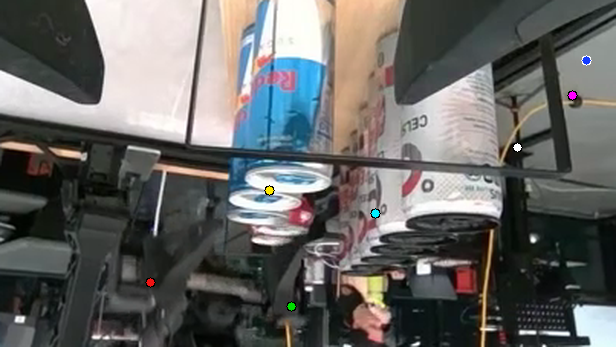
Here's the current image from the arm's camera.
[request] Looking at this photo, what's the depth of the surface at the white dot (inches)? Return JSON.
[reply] {"value_in": 110.7}
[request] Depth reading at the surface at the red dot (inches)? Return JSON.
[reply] {"value_in": 14.9}
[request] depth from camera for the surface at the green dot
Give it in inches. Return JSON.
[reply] {"value_in": 17.3}
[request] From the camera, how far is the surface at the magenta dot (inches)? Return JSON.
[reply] {"value_in": 91.6}
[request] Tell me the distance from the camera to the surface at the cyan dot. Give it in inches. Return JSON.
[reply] {"value_in": 14.3}
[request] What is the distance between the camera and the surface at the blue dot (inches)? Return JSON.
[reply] {"value_in": 79.9}
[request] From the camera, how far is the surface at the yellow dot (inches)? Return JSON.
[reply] {"value_in": 12.4}
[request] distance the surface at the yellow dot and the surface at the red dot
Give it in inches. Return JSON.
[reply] {"value_in": 5.4}
